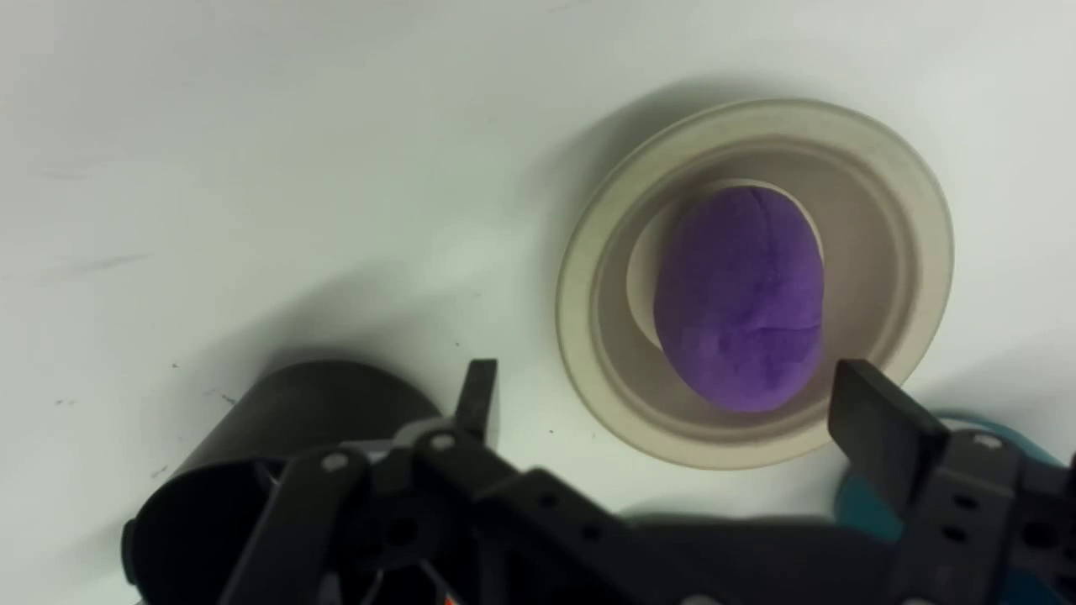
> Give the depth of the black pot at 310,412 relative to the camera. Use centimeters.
Depth: 23.5cm.
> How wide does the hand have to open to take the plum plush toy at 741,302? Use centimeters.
About 6.2cm.
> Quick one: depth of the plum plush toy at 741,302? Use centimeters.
It's about 21.7cm away.
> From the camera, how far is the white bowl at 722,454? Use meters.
About 0.280m from the camera.
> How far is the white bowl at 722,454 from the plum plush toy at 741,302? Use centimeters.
About 9.4cm, straight-line.
